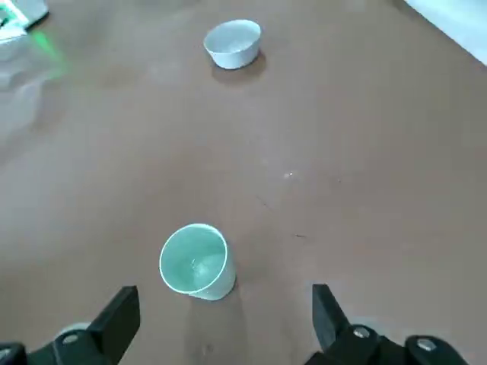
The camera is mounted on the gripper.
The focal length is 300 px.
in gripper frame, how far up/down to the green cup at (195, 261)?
Down: 6.9 cm
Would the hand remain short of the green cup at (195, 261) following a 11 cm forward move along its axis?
Yes
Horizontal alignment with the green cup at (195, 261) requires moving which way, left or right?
Left
